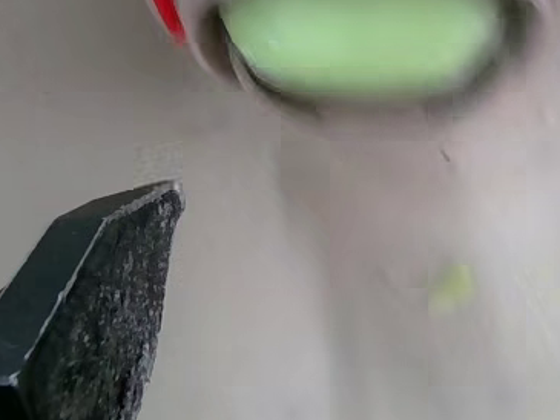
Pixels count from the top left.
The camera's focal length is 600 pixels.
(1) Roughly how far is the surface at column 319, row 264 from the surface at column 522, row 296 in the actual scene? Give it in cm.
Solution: about 4.1 cm
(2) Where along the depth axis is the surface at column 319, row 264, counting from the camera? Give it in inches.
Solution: about 4.9 in
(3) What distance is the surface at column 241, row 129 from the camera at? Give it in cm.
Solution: about 13.1 cm
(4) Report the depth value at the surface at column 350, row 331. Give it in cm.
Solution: about 12.1 cm
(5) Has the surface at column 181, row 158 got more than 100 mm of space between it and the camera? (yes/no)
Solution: yes
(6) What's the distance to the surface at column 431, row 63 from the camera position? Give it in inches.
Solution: about 3.8 in
